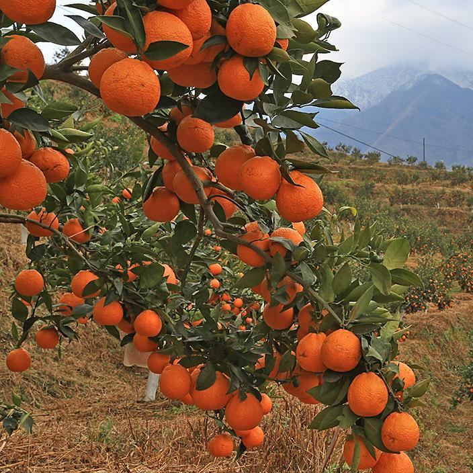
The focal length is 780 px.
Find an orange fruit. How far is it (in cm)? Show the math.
Location: (130, 87)
Endpoints: (104, 74), (158, 101)
Apparent size = sqrt((158 - 104)^2 + (101 - 74)^2) = 60 px
Actual size: about 7.5 cm
Distance = focal length * actual size / apparent size = 780 * 7.5 / 60 = 97.5 cm
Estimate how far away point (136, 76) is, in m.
0.97
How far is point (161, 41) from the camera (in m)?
0.95
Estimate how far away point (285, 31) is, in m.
1.10
